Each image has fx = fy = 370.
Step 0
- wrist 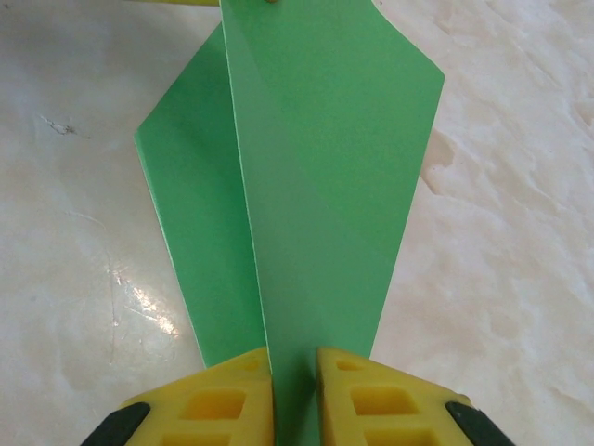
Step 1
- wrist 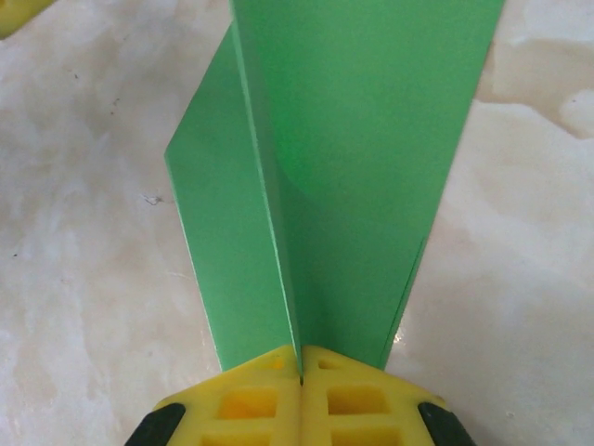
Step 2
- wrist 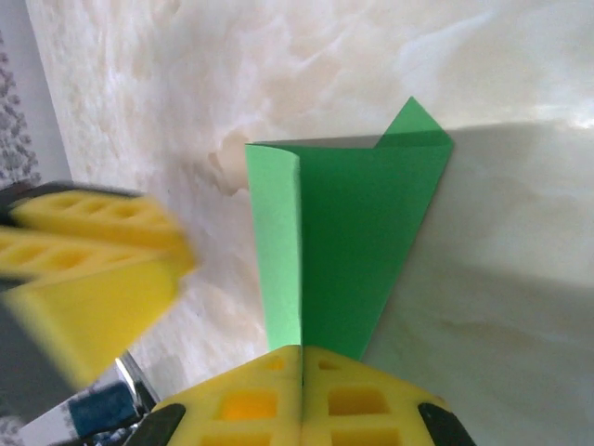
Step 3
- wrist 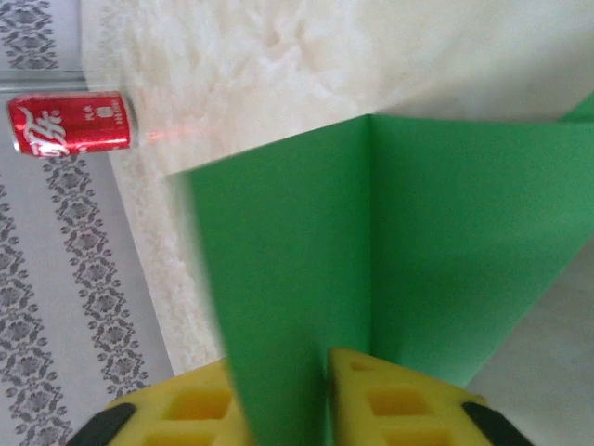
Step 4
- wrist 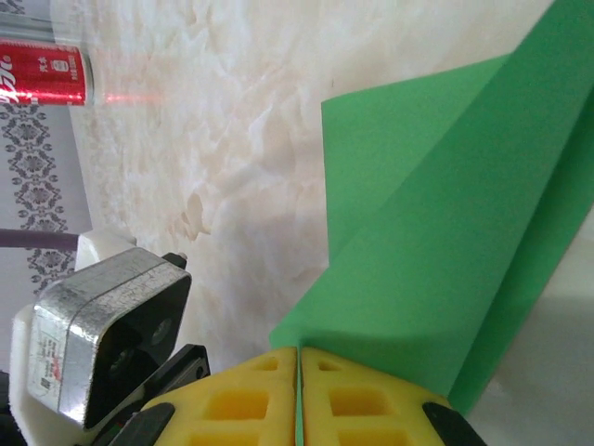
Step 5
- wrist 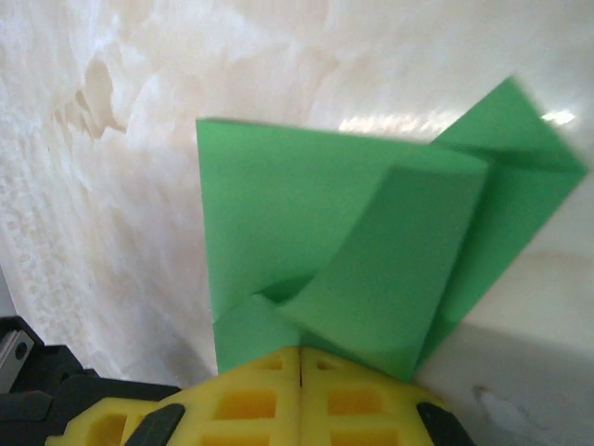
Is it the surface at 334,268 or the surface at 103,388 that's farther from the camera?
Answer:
The surface at 103,388
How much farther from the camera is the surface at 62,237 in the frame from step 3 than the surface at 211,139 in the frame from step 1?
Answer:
508 millimeters
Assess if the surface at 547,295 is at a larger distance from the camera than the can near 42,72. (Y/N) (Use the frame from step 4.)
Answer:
N
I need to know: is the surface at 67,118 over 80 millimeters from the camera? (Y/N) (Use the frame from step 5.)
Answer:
Y
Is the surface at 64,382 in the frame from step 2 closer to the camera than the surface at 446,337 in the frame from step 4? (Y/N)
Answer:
N
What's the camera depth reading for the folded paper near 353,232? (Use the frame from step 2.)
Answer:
~97 millimeters
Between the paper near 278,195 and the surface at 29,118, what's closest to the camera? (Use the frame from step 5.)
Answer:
The paper near 278,195
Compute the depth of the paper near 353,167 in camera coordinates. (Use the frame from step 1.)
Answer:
~111 millimeters
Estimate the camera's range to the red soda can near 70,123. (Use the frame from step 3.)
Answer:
~374 millimeters
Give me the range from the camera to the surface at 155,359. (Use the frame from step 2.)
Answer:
~393 millimeters
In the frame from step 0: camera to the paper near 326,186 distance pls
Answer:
~130 millimeters
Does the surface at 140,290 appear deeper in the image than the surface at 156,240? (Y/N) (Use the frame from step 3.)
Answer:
Y
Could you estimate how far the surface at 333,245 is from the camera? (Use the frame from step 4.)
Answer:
~123 millimeters
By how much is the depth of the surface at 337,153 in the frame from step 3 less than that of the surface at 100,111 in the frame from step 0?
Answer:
26 millimeters
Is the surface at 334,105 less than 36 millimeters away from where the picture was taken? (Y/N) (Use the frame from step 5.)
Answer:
N
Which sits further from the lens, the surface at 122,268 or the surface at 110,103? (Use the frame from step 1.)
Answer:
The surface at 110,103
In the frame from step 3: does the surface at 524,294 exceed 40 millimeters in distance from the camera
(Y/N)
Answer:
Y
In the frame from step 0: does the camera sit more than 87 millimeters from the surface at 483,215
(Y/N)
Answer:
Y
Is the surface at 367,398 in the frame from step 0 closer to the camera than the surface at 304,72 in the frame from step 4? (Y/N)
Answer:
Y
